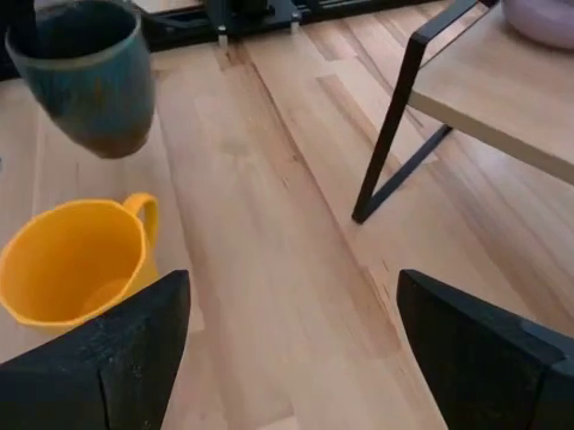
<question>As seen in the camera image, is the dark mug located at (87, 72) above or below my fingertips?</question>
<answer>Above</answer>
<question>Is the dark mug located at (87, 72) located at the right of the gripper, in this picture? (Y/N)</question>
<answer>N</answer>
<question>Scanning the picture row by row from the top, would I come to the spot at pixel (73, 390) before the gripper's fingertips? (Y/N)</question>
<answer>N</answer>
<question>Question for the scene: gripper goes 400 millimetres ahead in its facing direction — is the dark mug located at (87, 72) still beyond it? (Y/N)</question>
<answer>N</answer>
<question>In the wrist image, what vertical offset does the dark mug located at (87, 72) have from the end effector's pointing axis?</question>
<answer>Up 57 millimetres</answer>
